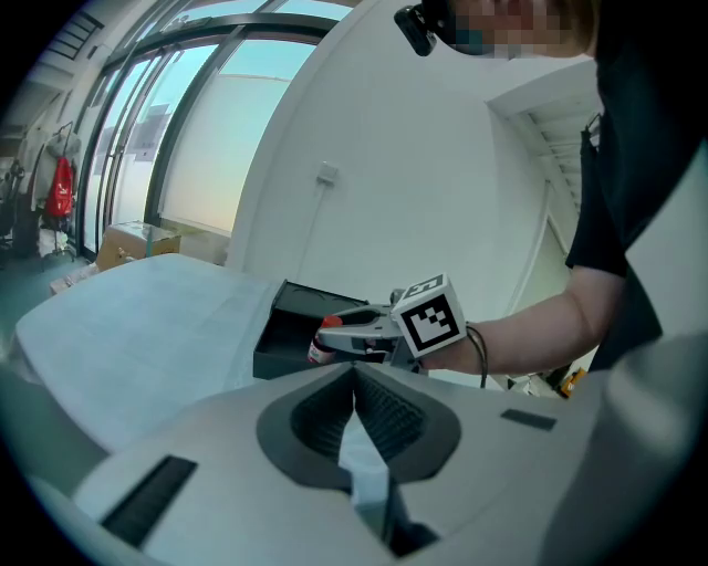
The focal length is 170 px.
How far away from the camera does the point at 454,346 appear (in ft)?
0.642

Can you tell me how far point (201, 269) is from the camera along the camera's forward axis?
465 millimetres

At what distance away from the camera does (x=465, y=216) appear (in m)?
0.928

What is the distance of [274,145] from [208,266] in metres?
0.632

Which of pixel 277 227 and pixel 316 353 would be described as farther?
pixel 277 227

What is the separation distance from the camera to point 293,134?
0.631 meters

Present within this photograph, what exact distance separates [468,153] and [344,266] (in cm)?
110.0

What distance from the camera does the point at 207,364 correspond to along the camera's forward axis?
0.194m

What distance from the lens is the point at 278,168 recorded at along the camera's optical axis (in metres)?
0.676

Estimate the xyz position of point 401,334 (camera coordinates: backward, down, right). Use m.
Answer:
(-0.188, 0.062, 0.055)

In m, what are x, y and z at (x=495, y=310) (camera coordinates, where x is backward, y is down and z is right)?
(-1.276, 0.265, 1.313)

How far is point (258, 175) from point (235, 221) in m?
0.252

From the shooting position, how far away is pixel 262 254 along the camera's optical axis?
2.606 feet

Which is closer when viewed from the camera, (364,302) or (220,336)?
(220,336)

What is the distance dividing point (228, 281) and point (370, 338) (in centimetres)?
50.6

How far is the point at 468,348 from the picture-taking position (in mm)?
192

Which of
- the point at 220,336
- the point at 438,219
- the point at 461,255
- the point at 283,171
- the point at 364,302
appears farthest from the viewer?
the point at 461,255
